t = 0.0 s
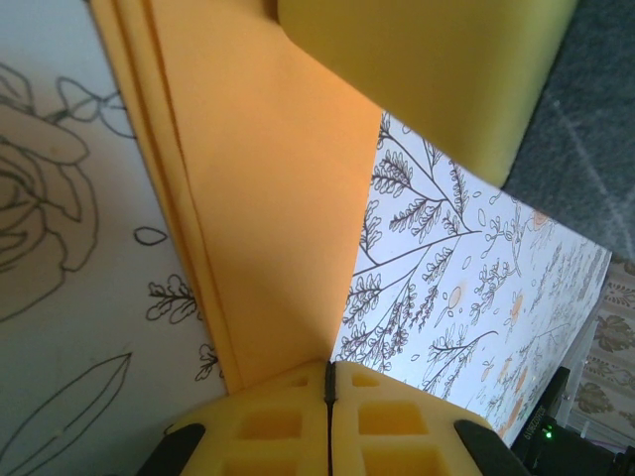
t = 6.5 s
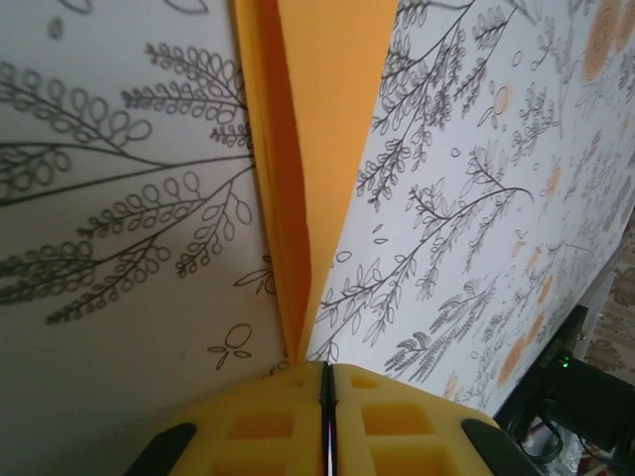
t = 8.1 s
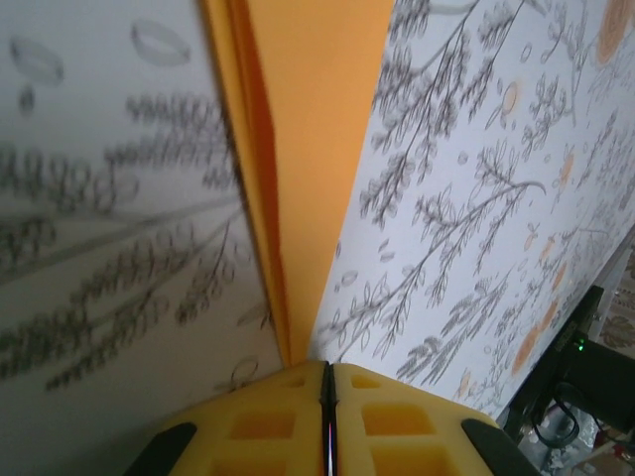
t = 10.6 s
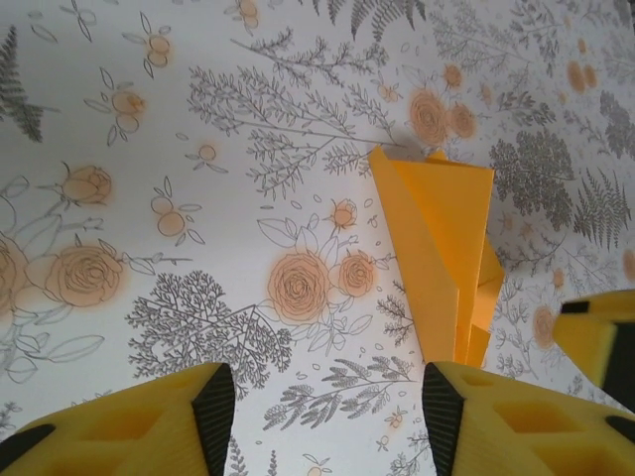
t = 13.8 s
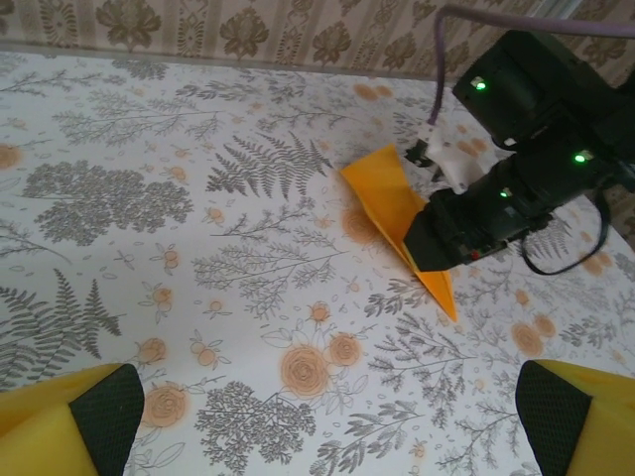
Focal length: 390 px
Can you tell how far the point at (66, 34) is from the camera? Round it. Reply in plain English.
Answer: In camera coordinates, the point at (66, 34) has a depth of 17 inches.
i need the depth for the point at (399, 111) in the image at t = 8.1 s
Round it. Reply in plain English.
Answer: The z-distance from the camera to the point at (399, 111) in the image at t = 8.1 s is 3 inches.
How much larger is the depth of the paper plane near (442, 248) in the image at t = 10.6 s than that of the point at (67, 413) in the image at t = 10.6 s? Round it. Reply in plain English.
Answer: From the viewpoint, the paper plane near (442, 248) in the image at t = 10.6 s is farther than the point at (67, 413) in the image at t = 10.6 s by approximately 7 inches.
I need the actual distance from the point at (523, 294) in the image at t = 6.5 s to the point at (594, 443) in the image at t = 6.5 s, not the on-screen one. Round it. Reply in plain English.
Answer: The point at (594, 443) in the image at t = 6.5 s lies at a distance from the point at (523, 294) in the image at t = 6.5 s of about 8 inches.
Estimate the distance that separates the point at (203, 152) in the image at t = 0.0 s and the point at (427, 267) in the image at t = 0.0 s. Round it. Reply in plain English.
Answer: Taking depth into account, the point at (203, 152) in the image at t = 0.0 s and the point at (427, 267) in the image at t = 0.0 s are 3 inches apart.
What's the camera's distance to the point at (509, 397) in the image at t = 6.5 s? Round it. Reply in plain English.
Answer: The point at (509, 397) in the image at t = 6.5 s lies at roughly 12 inches from the camera.
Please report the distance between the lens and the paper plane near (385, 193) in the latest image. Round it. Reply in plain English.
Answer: Looking through the camera, the paper plane near (385, 193) in the latest image is about 18 inches away.
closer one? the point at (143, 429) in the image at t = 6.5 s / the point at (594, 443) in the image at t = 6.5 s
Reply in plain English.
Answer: Comparing the point at (143, 429) in the image at t = 6.5 s with the point at (594, 443) in the image at t = 6.5 s, the nearer to the camera is the point at (143, 429) in the image at t = 6.5 s.
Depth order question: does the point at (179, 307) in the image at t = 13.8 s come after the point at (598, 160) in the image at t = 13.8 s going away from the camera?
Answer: yes
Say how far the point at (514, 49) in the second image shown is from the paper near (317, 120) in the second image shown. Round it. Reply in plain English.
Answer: A string stretched from the point at (514, 49) in the second image shown to the paper near (317, 120) in the second image shown would measure 3 inches.
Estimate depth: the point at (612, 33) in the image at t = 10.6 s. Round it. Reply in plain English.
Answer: Looking through the camera, the point at (612, 33) in the image at t = 10.6 s is about 21 inches away.
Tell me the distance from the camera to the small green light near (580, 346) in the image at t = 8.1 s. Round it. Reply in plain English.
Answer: The z-distance from the camera to the small green light near (580, 346) in the image at t = 8.1 s is 14 inches.
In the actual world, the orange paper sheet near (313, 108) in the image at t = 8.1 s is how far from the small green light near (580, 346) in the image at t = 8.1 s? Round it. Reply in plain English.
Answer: From the orange paper sheet near (313, 108) in the image at t = 8.1 s to the small green light near (580, 346) in the image at t = 8.1 s it is 15 inches.
